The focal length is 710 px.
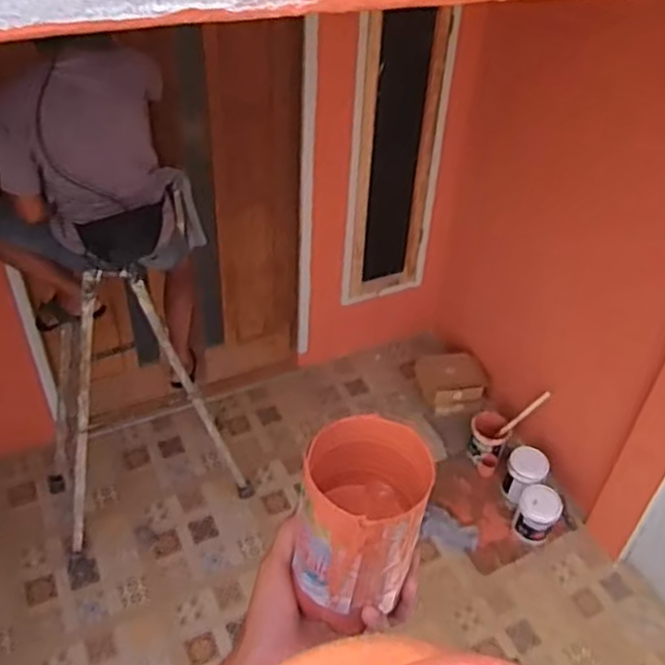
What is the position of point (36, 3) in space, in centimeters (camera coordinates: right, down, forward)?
(-7.3, -8.2, 18.0)

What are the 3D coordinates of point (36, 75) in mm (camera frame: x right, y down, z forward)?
(-748, -652, 1840)

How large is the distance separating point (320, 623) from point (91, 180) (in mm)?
1754

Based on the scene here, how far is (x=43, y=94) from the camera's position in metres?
1.864

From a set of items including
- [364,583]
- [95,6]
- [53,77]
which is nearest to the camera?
[95,6]

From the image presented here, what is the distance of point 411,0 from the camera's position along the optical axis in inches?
8.81

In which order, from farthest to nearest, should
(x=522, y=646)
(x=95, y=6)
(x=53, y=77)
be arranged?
(x=522, y=646) > (x=53, y=77) > (x=95, y=6)

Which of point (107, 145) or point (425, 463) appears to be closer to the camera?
point (425, 463)

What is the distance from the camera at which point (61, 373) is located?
2716 mm

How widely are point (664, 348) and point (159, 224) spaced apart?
1856mm

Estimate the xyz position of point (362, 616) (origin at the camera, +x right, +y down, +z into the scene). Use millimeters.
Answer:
(21, 193, 484)

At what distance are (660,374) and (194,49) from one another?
80.13 inches

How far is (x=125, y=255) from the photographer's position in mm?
2145

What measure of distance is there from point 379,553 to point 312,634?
10.4cm

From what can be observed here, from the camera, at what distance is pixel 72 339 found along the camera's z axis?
2571mm

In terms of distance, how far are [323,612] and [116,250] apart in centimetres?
183.0

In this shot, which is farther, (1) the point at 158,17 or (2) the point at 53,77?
(2) the point at 53,77

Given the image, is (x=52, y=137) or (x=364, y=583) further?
(x=52, y=137)

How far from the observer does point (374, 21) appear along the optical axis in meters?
2.707

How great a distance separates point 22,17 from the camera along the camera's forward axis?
0.181 m

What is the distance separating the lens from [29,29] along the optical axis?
184 mm

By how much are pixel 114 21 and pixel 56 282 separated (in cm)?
238.8

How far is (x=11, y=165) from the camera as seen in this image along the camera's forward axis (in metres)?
1.939
